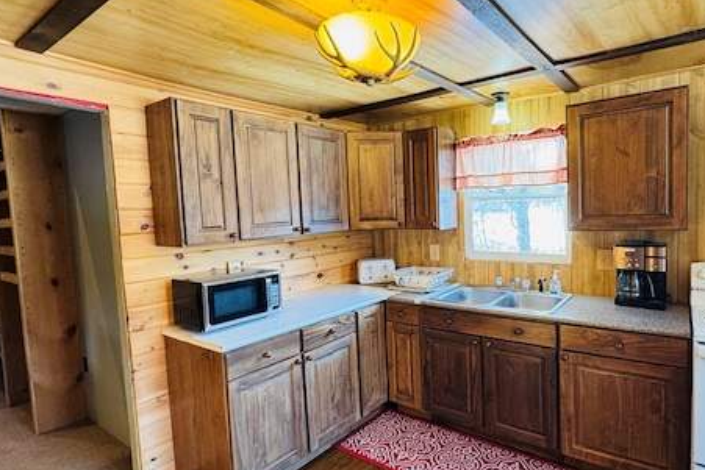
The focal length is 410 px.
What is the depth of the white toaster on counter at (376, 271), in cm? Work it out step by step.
Edges: (356, 271), (395, 271)
Real span ≈ 32.7 cm
Apparent span = 395 - 356 = 39 px
Depth = focal length × real span / apparent span = 410 × 32.7 / 39 = 343.8 cm
